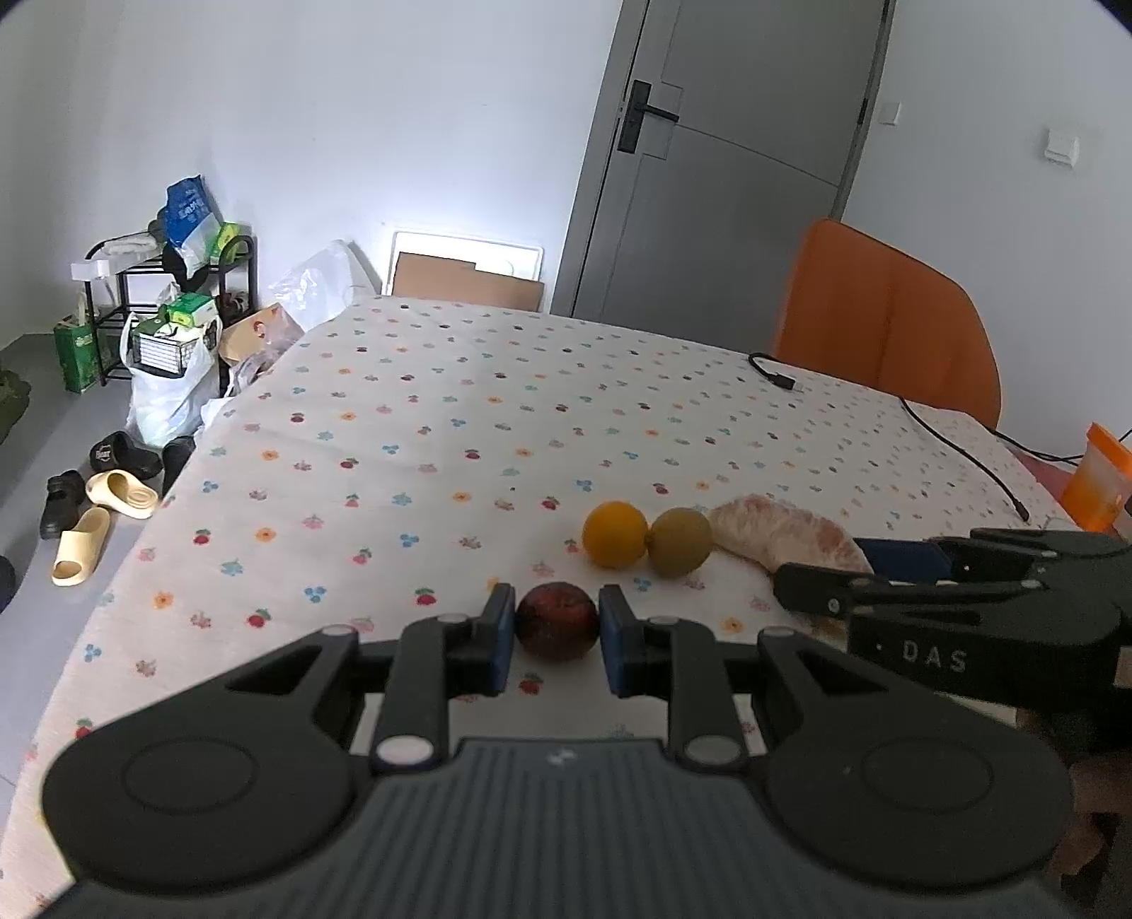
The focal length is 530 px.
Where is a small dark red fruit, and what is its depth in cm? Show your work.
Pixel: (556, 617)
Endpoints: (552, 582), (560, 661)
Span in the image = √((560 - 552)² + (661 - 582)²) = 79 px
Real span ≈ 2.2 cm
Depth = focal length × real span / span in the image = 530 × 2.2 / 79 = 14.8 cm
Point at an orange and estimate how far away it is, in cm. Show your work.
Pixel: (615, 534)
Endpoints: (611, 567), (619, 501)
Span in the image = √((619 - 611)² + (567 - 501)²) = 66 px
Real span ≈ 2.5 cm
Depth = focal length × real span / span in the image = 530 × 2.5 / 66 = 20.1 cm
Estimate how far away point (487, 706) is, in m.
0.141
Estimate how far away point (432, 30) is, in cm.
107.5
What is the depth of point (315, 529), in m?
0.181
